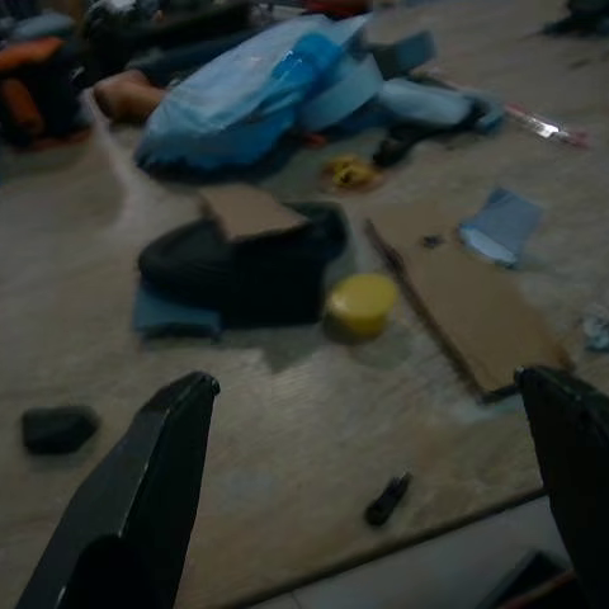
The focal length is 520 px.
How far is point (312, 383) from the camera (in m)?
0.216
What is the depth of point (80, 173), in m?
0.431
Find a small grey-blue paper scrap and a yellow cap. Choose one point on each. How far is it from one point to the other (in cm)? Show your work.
Small grey-blue paper scrap: pixel (503, 222), depth ≈ 27.6 cm
Yellow cap: pixel (362, 306), depth ≈ 22.9 cm
Difference in the image plane ≈ 9.1 cm
Depth difference = 27.6 − 22.9 = 4.7 cm
Straight-line distance = √(difference in the image plane² + depth difference²) = √(9.1² + 4.7²) = 10.2 cm
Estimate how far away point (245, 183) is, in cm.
36.9
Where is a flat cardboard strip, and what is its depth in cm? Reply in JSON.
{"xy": [464, 298], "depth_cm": 24.0}
